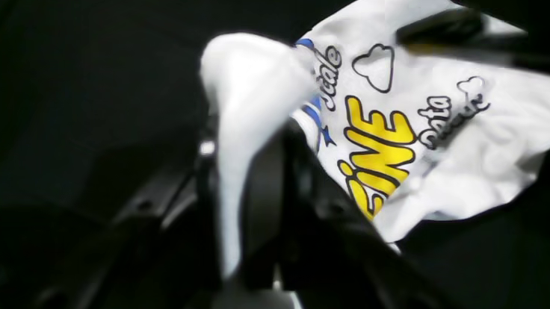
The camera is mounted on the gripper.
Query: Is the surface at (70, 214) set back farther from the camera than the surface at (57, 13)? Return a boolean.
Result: false
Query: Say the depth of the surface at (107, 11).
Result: roughly 40.0cm
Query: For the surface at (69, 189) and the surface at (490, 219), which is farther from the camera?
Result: the surface at (490, 219)
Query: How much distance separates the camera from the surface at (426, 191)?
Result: roughly 37.8cm
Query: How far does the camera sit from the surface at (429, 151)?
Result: roughly 39.7cm
